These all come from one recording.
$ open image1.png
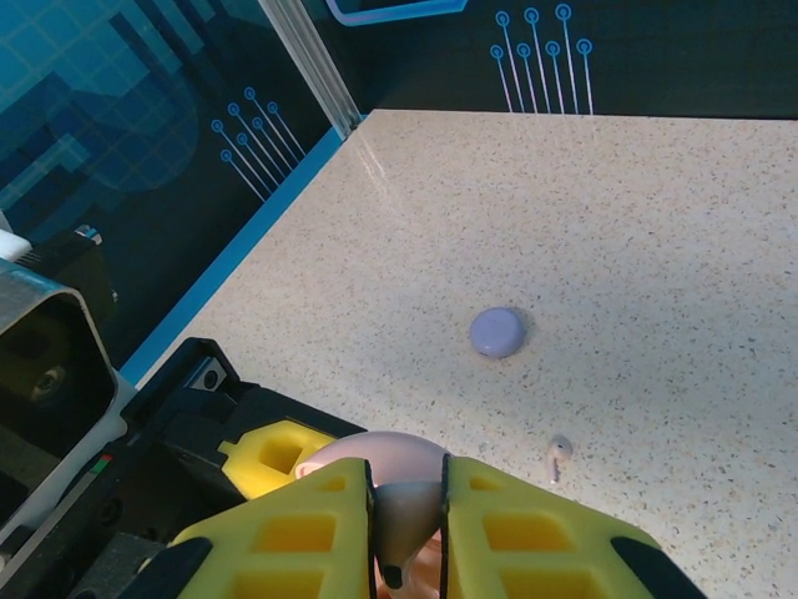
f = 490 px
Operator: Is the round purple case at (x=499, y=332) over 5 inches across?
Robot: no
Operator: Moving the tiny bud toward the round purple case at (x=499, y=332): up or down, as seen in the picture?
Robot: up
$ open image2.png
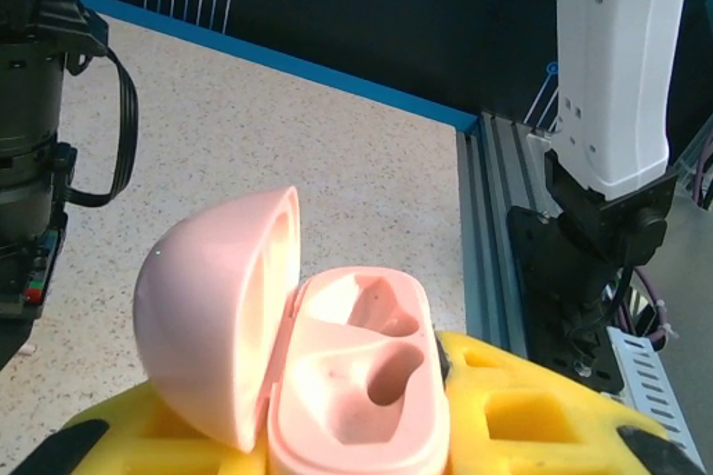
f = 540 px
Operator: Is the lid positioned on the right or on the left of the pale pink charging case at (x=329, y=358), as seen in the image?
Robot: left
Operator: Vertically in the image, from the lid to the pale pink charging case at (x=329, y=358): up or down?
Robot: down
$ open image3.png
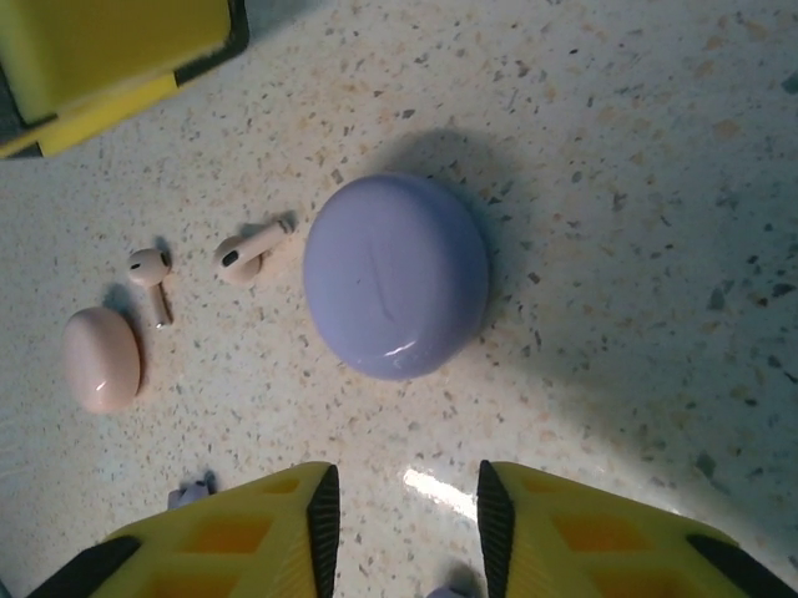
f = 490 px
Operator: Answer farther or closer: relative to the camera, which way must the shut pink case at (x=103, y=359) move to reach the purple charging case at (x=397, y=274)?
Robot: closer
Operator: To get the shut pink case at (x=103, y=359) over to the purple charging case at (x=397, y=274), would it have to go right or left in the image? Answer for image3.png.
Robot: right
